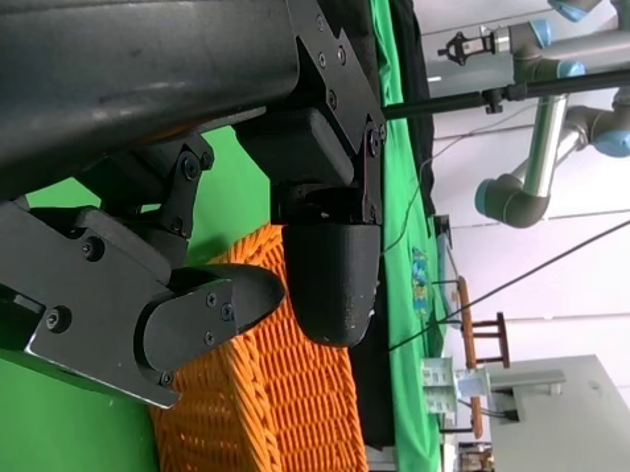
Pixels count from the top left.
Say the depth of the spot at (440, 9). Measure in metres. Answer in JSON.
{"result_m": 1.789}
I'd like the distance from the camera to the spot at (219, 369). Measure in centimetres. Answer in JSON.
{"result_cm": 25.0}
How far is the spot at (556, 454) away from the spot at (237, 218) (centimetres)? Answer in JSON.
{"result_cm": 109.3}
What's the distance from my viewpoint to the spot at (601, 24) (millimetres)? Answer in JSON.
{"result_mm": 1508}
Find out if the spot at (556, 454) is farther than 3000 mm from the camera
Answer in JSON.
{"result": false}
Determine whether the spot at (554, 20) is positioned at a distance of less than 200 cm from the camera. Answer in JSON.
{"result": true}
